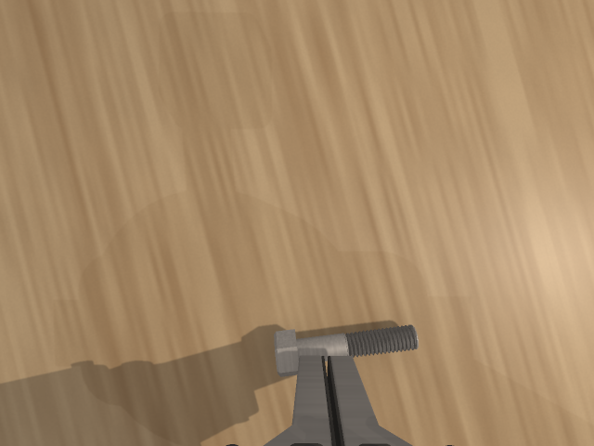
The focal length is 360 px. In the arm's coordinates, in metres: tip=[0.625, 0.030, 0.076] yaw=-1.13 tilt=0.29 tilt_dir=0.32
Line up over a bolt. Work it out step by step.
Bolt: pixel (341, 345)
Going straight down, the gripper lands at: (319, 355)
Error right in the picture ≈ 0.006 m
Error up in the picture ≈ 0.006 m
Picture right, in the arm's axes = (cos(yaw), sin(yaw)) = (cos(-1.13), sin(-1.13)) = (0.427, -0.904)
Picture up, in the arm's axes = (-sin(yaw), cos(yaw)) = (0.904, 0.427)
Move = error right · picture right + error up · picture up = 0.006 · (0.427, -0.904) + 0.006 · (0.904, 0.427) = (0.008, -0.003) m
Goal = tip + move = (0.625, 0.030) + (0.008, -0.003) = (0.633, 0.027) m
Distance to move = √(0.008² + (-0.003)²) = 0.009 m
Lined up before moving (within 0.02 m)? 0.009 < 0.02, so yes
